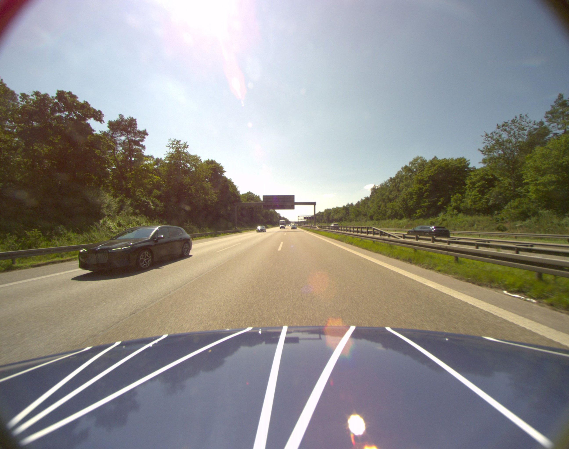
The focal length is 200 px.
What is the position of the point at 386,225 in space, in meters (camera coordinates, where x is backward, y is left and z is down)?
(-56.77, -28.68, -0.26)

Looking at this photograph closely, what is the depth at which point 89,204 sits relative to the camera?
19.2 meters

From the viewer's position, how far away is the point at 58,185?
690 inches

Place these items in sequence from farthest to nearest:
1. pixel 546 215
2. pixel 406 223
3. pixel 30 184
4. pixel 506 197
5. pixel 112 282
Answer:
pixel 406 223 > pixel 506 197 > pixel 546 215 > pixel 30 184 > pixel 112 282

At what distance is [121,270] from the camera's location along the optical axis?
6868 millimetres

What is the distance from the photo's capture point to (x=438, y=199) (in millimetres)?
42209

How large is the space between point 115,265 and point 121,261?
0.74 feet

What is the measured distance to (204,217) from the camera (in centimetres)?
4551

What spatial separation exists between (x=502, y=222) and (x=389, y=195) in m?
40.4

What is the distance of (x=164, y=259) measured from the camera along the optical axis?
864 cm

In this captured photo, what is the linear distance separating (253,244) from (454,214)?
4076 cm

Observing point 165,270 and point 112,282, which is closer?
point 112,282

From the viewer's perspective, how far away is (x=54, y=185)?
53.3 feet

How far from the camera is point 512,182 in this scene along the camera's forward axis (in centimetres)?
2982

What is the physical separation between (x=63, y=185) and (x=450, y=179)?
2288 inches

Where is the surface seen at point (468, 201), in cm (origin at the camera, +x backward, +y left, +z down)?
(-3442, -3155, -432)

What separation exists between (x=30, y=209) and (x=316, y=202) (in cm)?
4239

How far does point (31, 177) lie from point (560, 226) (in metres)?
49.7

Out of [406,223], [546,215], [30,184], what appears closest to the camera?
[30,184]

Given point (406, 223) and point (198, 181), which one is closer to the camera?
point (198, 181)

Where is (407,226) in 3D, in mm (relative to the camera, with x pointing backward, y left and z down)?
(-46896, -28685, 0)

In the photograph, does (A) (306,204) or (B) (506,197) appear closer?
(B) (506,197)

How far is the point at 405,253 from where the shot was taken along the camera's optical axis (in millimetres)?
8702
